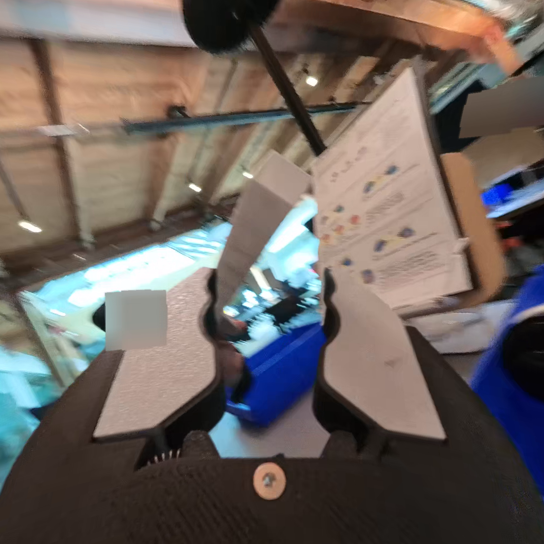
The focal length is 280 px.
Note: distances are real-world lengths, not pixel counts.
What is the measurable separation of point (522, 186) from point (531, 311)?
78.74 inches

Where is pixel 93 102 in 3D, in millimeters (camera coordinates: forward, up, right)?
(2856, 1664, -1781)

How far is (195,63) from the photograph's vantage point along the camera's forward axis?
9.455ft

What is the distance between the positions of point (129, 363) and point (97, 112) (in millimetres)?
3789

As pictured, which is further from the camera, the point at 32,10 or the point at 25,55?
the point at 25,55

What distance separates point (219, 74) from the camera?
340.4 centimetres

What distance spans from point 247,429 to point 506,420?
0.48 m

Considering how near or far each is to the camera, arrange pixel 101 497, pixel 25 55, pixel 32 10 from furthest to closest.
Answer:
pixel 25 55 → pixel 32 10 → pixel 101 497

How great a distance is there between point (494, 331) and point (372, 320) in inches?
18.89

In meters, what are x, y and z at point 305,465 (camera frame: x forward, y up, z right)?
(0.050, -0.037, 0.006)

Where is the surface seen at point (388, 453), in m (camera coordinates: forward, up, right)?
(0.059, -0.040, 0.025)

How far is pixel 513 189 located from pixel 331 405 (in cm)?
221.0

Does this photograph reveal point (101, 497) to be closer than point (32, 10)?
Yes

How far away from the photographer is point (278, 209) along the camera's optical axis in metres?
0.11

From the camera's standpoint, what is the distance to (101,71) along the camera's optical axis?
2.64 m

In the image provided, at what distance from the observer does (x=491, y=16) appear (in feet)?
14.49

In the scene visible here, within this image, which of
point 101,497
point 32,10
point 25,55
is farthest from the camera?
point 25,55

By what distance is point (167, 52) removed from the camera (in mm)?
2835

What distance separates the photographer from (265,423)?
1.735ft

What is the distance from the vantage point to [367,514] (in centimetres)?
4.4

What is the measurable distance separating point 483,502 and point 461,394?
0.02 meters

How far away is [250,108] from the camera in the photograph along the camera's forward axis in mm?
4192
